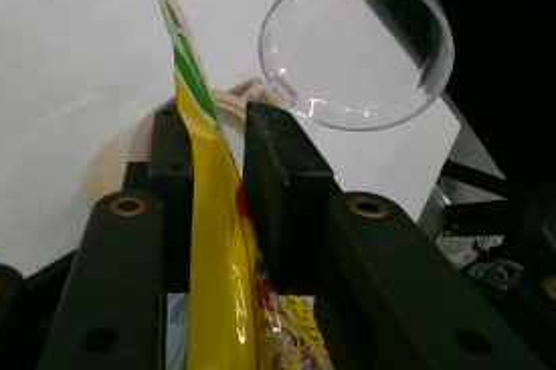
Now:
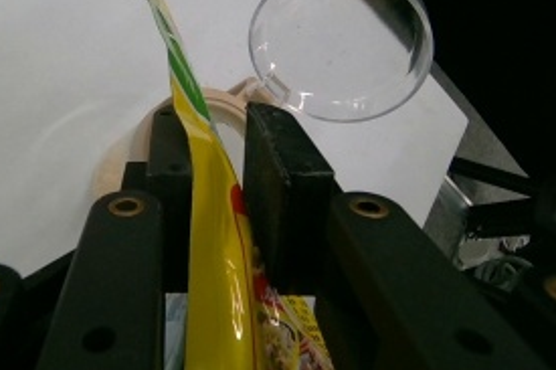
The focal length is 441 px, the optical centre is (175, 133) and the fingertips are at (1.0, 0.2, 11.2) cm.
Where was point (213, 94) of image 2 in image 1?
[219, 96]
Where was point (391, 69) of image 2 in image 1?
[402, 80]
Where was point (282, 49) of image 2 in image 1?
[292, 53]
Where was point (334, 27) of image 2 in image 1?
[348, 33]
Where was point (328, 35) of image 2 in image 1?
[341, 41]
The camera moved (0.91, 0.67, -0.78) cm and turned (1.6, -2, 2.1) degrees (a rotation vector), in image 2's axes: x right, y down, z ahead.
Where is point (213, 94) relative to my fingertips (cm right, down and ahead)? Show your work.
Match in image 1: (219, 96)
Lens distortion: small
Without the rotation = (219, 96) rotated by (-1.6, 2, -2.1) degrees = (233, 106)
Parallax in x = 233 − 213 = 20 px
Pixels from centre = 233 − 175 = 58 px
Depth = (focal length × move right − pixels from centre × move ahead) / parallax = (441 × 0.91 − 58 × (-0.78)) / 20 = (401.31 − (-45.24)) / 20 = 446.55 / 20 = 22.3 cm
Right of the camera = (x − centre x) × depth / focal length = (213 − 175) × 22.3 / 441 = 1.9 cm
Down from the camera = (y − centre y) × depth / focal length = (94 − 133) × 22.3 / 441 = -2.0 cm
From the fingertips = (right, down, depth) − fingertips = (1.9, -2.0, 22.3) − (1.0, 0.2, 11.2) = (0.9, -2.2, 11.1) cm
Between the fingers? no
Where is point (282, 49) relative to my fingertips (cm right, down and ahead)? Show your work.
Match in image 1: (292, 53)
Lens distortion: small
Without the rotation = (292, 53) rotated by (-1.6, 2, -2.1) degrees = (305, 60)
Parallax in x = 305 − 282 = 23 px
Pixels from centre = 305 − 175 = 130 px
Depth = (focal length × move right − pixels from centre × move ahead) / parallax = (441 × 0.91 − 130 × (-0.78)) / 23 = (401.31 − (-101.4)) / 23 = 502.71 / 23 = 21.9 cm
Right of the camera = (x − centre x) × depth / focal length = (282 − 175) × 21.9 / 441 = 5.3 cm
Down from the camera = (y − centre y) × depth / focal length = (49 − 133) × 21.9 / 441 = -4.2 cm
From the fingertips = (right, down, depth) − fingertips = (5.3, -4.2, 21.9) − (1.0, 0.2, 11.2) = (4.3, -4.4, 10.7) cm
Between the fingers? no
